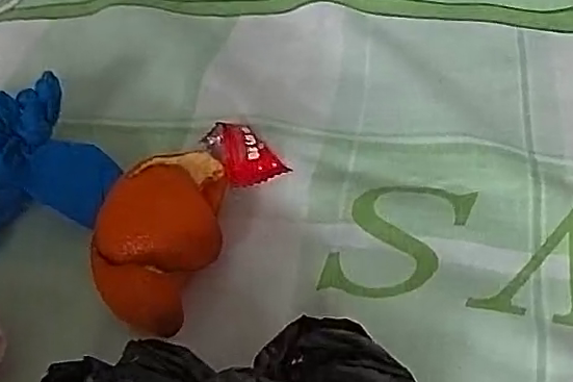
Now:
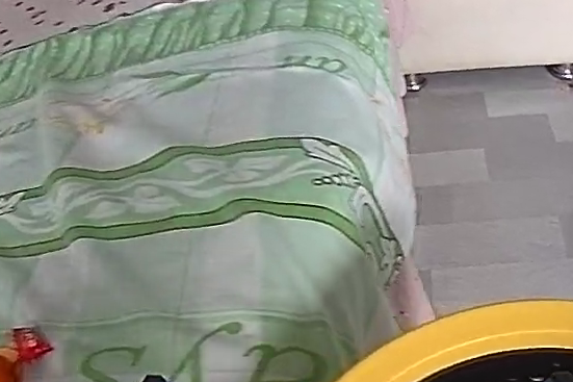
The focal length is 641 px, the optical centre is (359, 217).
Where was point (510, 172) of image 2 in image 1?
out of view
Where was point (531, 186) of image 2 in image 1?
out of view
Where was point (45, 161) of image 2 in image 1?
out of view
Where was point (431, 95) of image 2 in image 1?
out of view
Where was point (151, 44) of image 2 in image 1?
out of view
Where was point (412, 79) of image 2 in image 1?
out of view
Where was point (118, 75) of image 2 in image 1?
out of view
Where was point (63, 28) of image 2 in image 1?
out of view
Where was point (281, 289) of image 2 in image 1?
out of view
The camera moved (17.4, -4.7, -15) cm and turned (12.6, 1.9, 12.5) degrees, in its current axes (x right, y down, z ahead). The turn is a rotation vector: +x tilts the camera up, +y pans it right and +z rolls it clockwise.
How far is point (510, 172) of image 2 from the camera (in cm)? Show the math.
In image 1: out of view, so can't triangulate
Estimated depth ≈ 117.9 cm
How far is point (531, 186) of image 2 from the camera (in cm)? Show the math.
In image 1: out of view, so can't triangulate
Estimated depth ≈ 113.9 cm
